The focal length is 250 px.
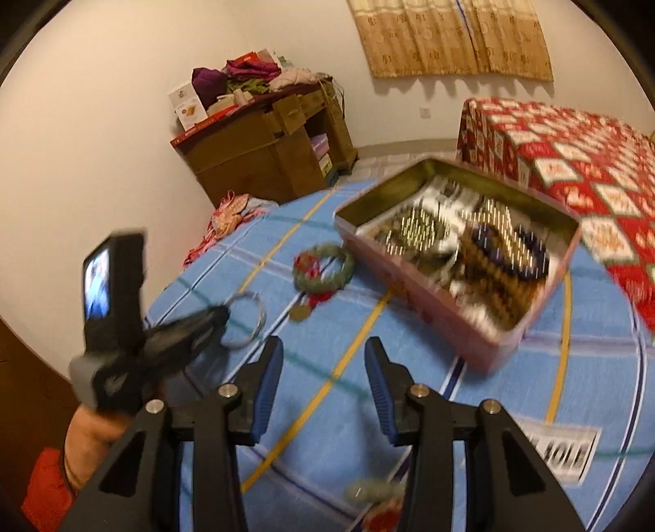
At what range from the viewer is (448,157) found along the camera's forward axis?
159.2 centimetres

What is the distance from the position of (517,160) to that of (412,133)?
166.0cm

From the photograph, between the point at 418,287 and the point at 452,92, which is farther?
the point at 452,92

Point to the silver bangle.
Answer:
(256,313)

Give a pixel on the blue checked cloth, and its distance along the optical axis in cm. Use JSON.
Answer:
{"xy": [348, 423], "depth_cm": 14.7}

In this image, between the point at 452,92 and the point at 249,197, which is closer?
the point at 249,197

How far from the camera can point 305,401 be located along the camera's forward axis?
0.169 m

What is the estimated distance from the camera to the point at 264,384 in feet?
0.270

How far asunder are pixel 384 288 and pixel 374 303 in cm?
1.8

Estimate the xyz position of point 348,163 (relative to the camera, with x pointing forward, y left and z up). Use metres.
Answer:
(1.819, -0.225, 0.906)

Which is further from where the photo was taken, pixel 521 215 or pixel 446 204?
pixel 446 204

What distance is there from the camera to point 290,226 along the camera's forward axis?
13.16 inches

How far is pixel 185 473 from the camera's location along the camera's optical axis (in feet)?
0.452

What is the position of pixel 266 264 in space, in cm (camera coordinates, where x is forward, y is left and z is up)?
(29.7, 6.4, 1.7)

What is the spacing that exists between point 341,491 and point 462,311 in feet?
0.434

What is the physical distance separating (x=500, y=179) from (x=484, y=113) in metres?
0.699

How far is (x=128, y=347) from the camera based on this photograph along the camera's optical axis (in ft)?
0.382

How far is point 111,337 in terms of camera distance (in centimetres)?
10.9

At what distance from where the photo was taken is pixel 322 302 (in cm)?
23.3
